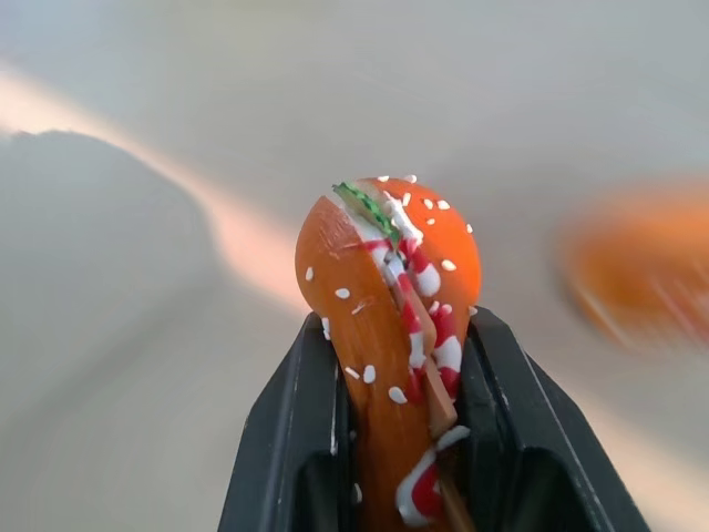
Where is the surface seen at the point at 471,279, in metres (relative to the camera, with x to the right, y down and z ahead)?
(0.021, 0.003, 0.075)

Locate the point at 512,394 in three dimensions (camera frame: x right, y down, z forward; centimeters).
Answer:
(2.4, 1.9, 6.4)

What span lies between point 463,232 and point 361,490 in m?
0.046

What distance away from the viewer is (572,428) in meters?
0.060

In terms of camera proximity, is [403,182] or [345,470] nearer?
[345,470]

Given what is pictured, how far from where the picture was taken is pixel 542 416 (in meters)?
0.061

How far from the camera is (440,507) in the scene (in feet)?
0.205

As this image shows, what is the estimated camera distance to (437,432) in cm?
6.2

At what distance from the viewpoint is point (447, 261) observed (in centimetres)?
7.2

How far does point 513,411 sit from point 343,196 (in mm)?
45

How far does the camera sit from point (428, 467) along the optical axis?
0.062 m

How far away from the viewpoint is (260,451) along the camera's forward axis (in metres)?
0.059

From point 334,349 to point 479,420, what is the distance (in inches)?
0.97

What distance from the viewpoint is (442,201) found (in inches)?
3.14

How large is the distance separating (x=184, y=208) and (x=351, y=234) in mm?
95

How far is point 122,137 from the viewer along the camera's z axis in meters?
0.157

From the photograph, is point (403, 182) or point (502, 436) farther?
point (403, 182)

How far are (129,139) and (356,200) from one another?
11.8 centimetres

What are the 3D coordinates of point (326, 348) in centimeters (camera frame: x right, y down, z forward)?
(-0.4, 1.4, 7.3)
